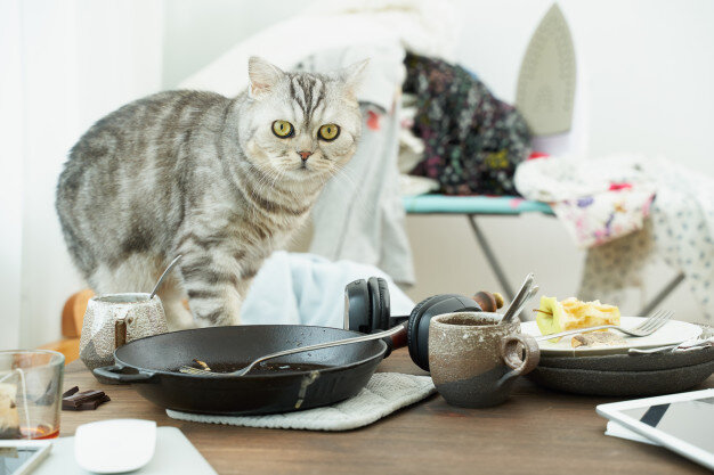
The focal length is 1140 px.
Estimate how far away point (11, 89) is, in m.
1.771
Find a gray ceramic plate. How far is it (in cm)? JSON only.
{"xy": [624, 381], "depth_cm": 108.4}
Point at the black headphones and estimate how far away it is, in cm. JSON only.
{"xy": [381, 318], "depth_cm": 119.5}
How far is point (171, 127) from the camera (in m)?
1.596
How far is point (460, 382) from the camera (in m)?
1.045
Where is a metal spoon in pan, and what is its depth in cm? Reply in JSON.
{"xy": [291, 352], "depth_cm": 101.8}
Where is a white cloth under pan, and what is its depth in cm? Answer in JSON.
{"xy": [335, 414], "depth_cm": 101.6}
